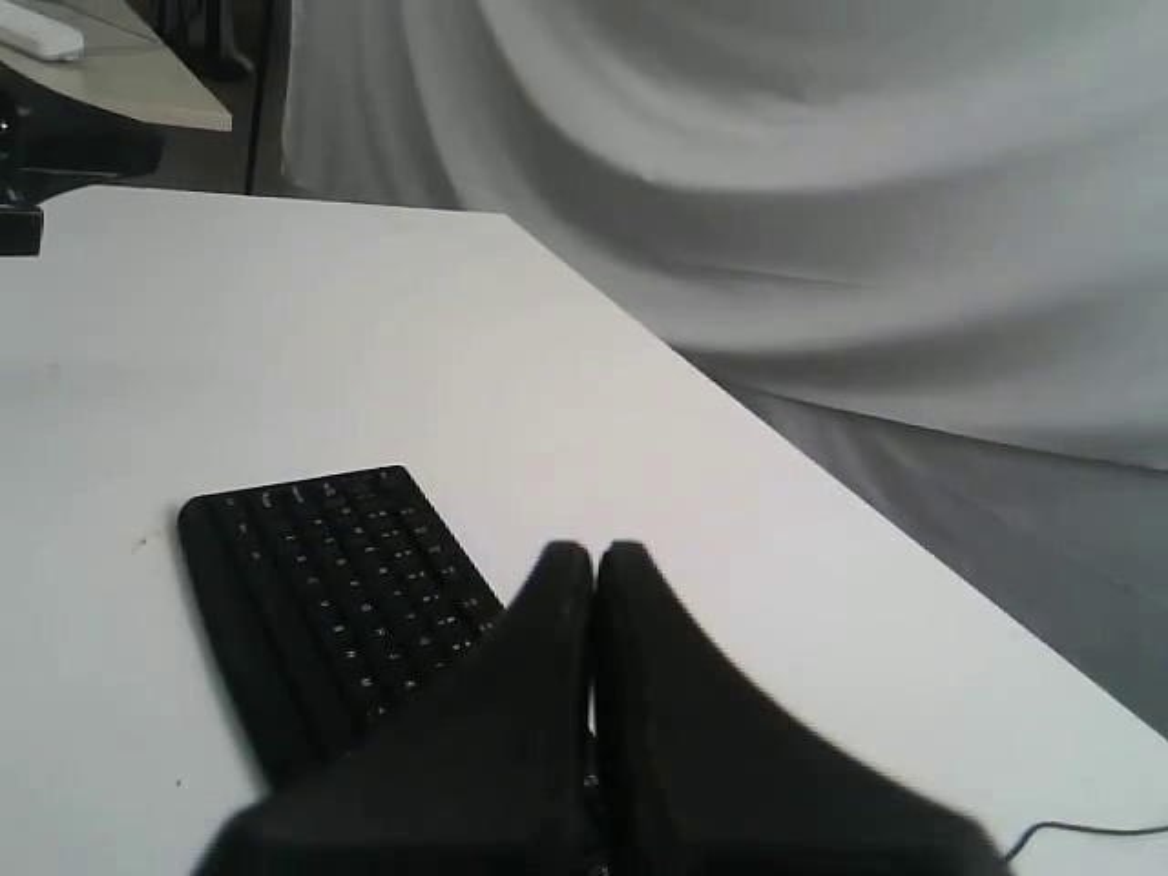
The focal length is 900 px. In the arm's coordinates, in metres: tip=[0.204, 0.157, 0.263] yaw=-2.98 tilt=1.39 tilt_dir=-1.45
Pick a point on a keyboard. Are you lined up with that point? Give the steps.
Keyboard: at (338, 594)
Spot straight below the gripper: below the image
Offset right in the image ≈ -0.063 m
Offset up in the image ≈ 0.281 m
Image right, in the arm's axes = (cos(yaw), sin(yaw)) = (cos(-2.98), sin(-2.98)) = (-0.987, -0.161)
Image up, in the arm's axes = (-sin(yaw), cos(yaw)) = (0.161, -0.987)
Move = offset right × image right + offset up × image up = -0.063 × (-0.987, -0.161) + 0.281 × (0.161, -0.987) = (0.107, -0.267) m
New position = tip + move = (0.204, 0.157) + (0.107, -0.267) = (0.311, -0.110) m
Distance to move = √(0.107² + (-0.267)²) = 0.288 m
Lined up (within 0.02 m)? 0.288 ≥ 0.02, so no
